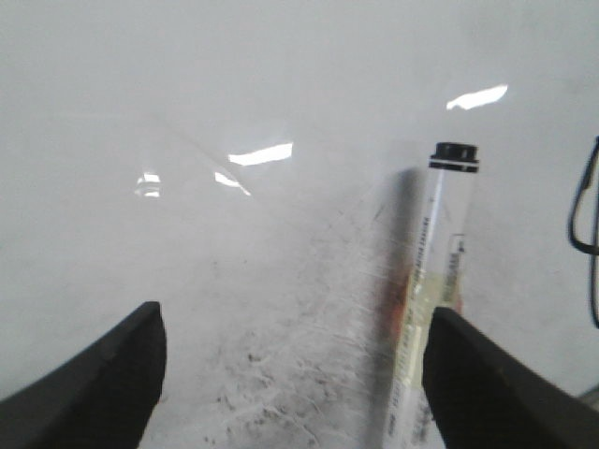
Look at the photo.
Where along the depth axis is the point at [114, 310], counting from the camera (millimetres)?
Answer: I'd estimate 141 mm.
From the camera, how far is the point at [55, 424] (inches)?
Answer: Approximately 2.5 in.
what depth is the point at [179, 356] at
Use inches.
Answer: Approximately 6.0 in.
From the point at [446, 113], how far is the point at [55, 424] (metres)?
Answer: approx 0.158 m
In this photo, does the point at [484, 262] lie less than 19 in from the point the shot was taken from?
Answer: yes
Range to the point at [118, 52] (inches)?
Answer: About 5.1 in.
